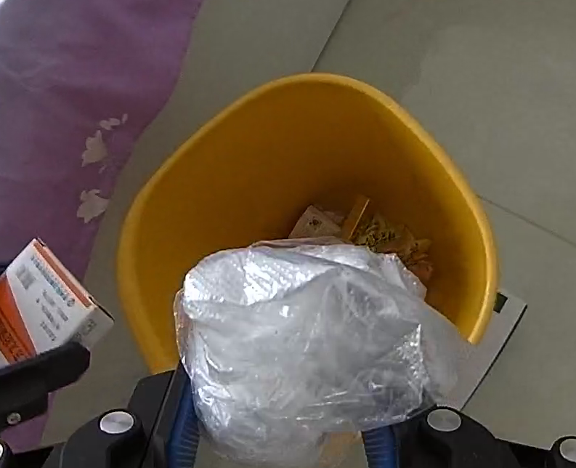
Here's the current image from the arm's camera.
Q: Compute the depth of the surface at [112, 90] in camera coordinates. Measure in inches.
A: 11.4 inches.
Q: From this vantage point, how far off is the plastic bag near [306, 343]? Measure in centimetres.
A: 8.1 centimetres.
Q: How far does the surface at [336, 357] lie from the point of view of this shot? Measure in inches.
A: 3.2 inches.
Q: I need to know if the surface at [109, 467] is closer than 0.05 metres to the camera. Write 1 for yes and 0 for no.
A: 0
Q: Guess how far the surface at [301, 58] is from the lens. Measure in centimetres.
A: 62.4 centimetres.
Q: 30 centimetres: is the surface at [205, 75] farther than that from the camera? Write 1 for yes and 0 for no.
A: 1
